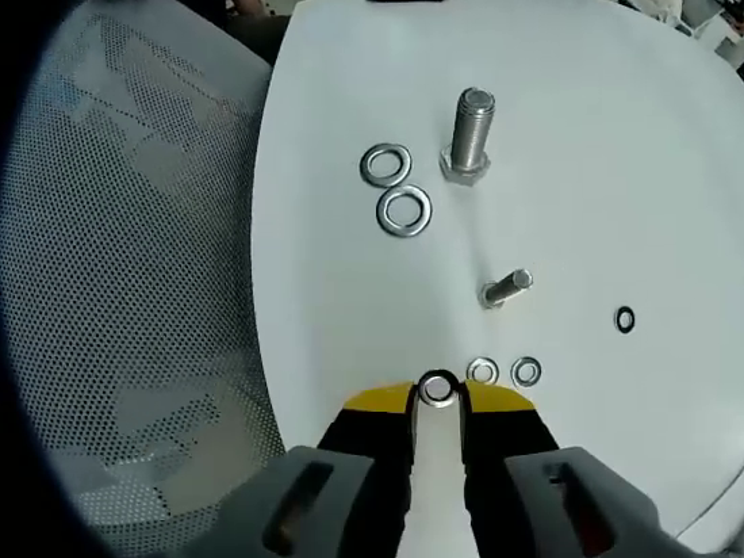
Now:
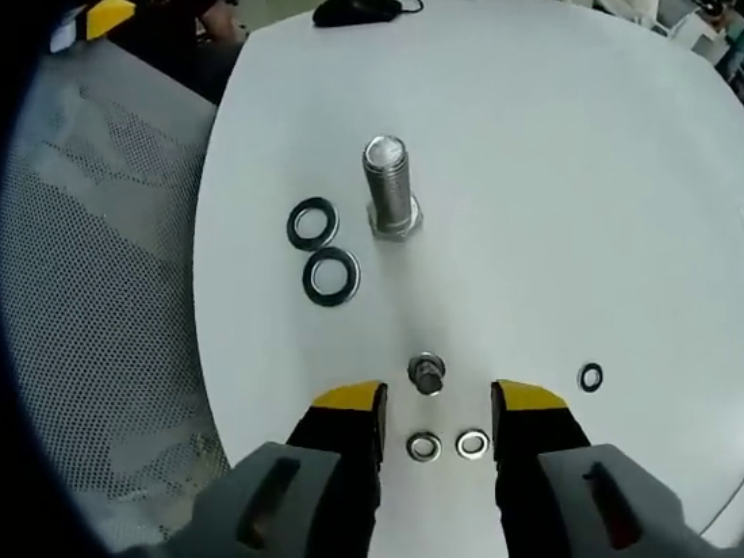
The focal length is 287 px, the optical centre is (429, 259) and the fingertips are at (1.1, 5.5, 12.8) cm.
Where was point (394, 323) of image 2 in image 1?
[463, 255]
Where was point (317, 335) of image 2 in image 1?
[388, 267]
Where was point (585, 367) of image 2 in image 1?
[619, 310]
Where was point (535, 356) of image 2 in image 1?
[579, 295]
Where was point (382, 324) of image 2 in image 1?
[452, 257]
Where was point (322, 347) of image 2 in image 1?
[393, 280]
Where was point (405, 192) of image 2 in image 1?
[483, 139]
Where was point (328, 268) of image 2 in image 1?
[400, 204]
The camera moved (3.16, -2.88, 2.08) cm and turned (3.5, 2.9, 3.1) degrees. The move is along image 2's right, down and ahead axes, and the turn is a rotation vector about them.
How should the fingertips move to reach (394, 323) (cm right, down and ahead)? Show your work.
Match in image 1: (463, 255)
Lens distortion: small
With the camera's turn undone = (463, 255) rotated by (-3.5, -2.9, -3.1) degrees = (449, 271)
Shift in x = 449 - 394 = 55 px
Pixels from centre = 449 - 429 = 20 px
Depth = (focal length * move right - pixels from centre * move ahead) / shift = (287 * 3.16 - 20 * 2.08) / 55 = (906.92 - 41.6) / 55 = 865.32 / 55 = 15.7 cm
Right of the camera = (x - centre x) * depth / focal length = (394 - 429) * 15.7 / 287 = -1.9 cm
Down from the camera = (y - centre y) * depth / focal length = (323 - 259) * 15.7 / 287 = 3.5 cm
From the fingertips = (right, down, depth) - fingertips = (-1.9, 3.5, 15.7) - (1.1, 5.5, 12.8) = (-3.0, -2.0, 2.9) cm
Between the fingers? no
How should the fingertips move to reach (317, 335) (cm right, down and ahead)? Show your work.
Match in image 1: (388, 267)
Lens distortion: too large to triangulate
Depth by eye ~ 15.4 cm
Right of the camera ~ -6.5 cm
Down from the camera ~ 4.4 cm
From the fingertips = (right, down, depth) - fingertips = (-6.5, 4.4, 15.4) - (1.1, 5.5, 12.8) = (-7.6, -1.1, 2.6) cm
Between the fingers? no
